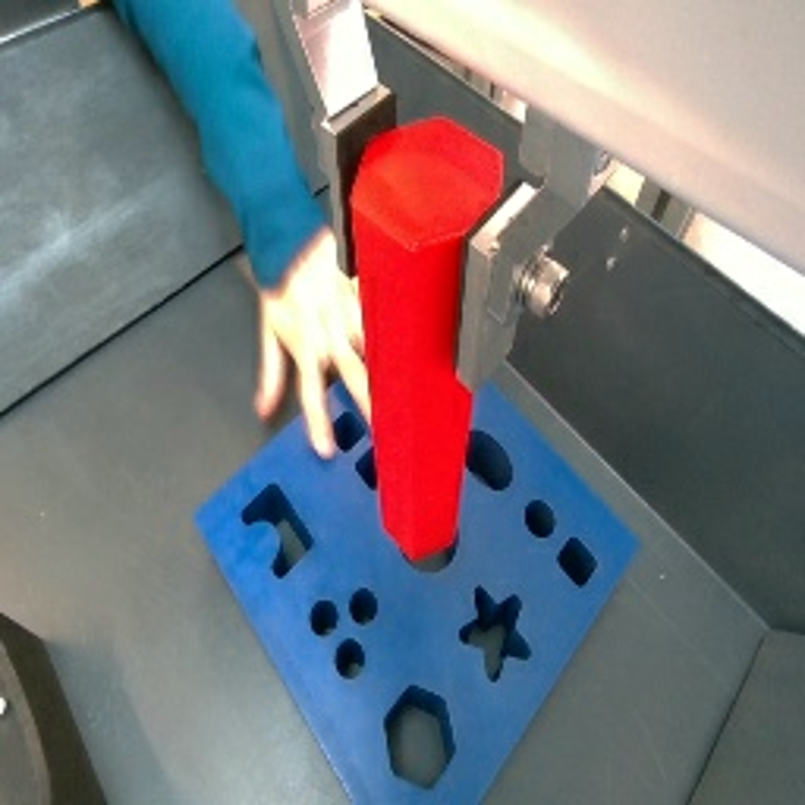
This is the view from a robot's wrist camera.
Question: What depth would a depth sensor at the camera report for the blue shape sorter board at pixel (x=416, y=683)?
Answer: 306 mm

